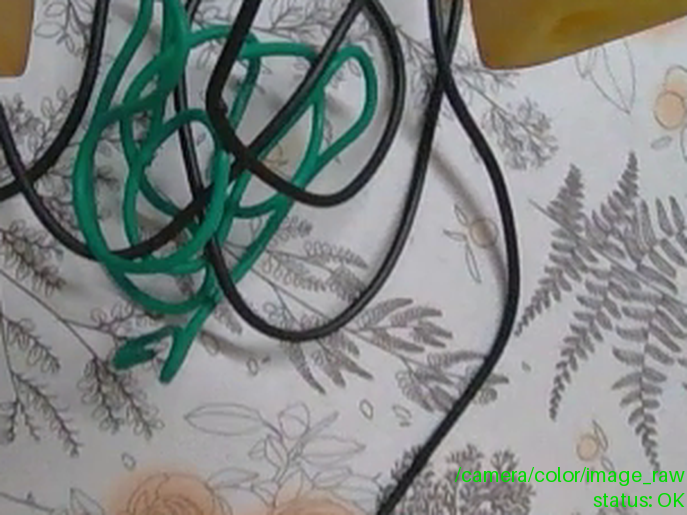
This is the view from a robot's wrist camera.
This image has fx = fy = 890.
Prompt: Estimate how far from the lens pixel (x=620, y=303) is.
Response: 26.4 cm

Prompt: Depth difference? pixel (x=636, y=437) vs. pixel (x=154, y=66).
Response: 7.1 cm

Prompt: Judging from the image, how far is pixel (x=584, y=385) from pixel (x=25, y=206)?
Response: 16.3 cm

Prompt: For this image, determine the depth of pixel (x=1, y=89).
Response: 20.5 cm

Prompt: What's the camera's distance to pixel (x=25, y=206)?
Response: 20.8 cm

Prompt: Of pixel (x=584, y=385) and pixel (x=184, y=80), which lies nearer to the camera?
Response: Pixel (x=184, y=80)

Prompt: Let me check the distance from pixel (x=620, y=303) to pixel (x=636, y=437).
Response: 4.1 cm

